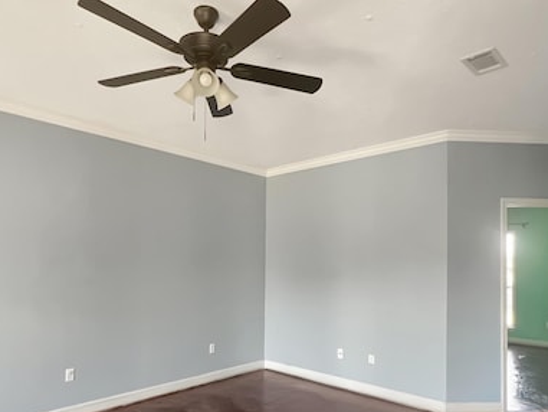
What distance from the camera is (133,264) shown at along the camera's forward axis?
4.25m

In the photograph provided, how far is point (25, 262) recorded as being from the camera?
3551 mm

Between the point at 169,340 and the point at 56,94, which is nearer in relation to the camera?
the point at 56,94

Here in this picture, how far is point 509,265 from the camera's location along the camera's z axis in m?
7.33

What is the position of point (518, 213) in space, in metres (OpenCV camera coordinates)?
(4.42, 0.16, 7.26)

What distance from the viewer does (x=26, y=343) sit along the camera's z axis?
3.50 meters

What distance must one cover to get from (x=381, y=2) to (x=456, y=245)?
2.66 meters

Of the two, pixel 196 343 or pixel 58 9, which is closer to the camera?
pixel 58 9

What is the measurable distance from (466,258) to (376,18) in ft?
8.69

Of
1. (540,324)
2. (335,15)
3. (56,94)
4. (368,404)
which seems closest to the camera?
(335,15)

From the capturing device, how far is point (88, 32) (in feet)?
8.06

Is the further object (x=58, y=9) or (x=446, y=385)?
(x=446, y=385)

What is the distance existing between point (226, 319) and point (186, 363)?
0.72 meters

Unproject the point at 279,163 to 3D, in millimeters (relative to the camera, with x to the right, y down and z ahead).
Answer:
(85, -530, 5389)

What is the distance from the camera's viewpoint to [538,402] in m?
4.07

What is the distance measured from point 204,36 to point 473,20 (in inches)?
55.2

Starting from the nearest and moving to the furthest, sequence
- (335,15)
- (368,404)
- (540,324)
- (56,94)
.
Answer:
(335,15)
(56,94)
(368,404)
(540,324)

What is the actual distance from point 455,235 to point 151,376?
3429mm

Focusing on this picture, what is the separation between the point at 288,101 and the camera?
3.40 m

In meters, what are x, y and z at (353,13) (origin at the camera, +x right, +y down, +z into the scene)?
(0.42, -0.99, 2.19)

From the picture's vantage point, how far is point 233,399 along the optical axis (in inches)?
166

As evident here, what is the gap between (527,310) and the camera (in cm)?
698

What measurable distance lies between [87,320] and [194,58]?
287cm
